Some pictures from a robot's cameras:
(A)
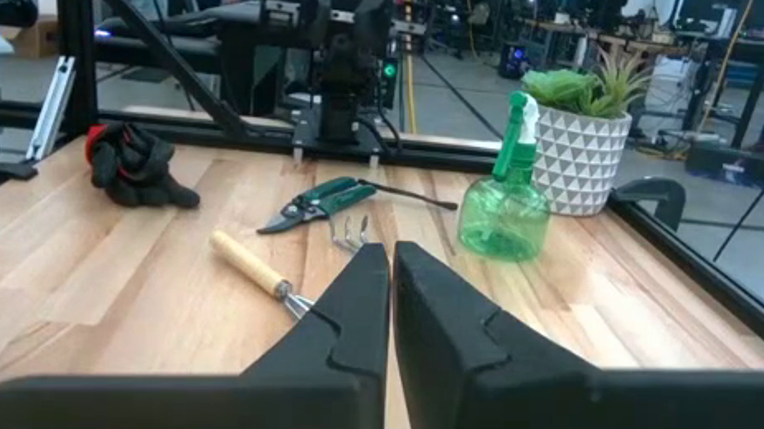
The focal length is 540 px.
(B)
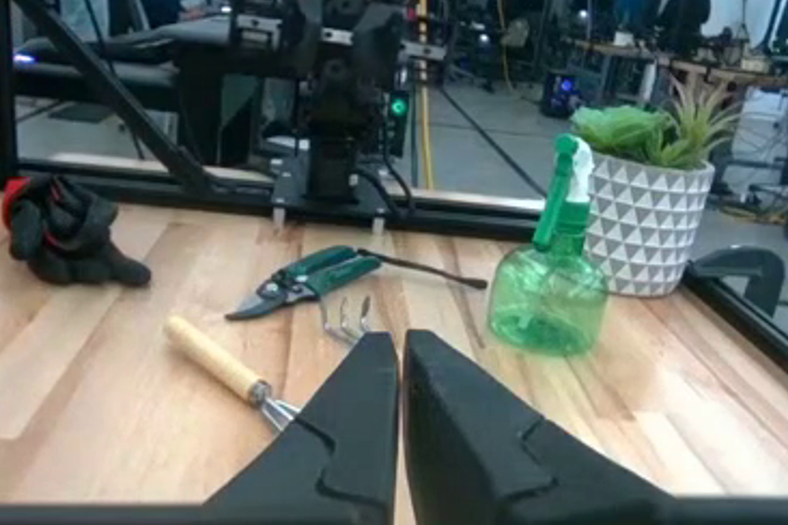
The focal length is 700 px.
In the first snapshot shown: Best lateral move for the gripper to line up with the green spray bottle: right.
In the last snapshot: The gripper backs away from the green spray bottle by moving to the left.
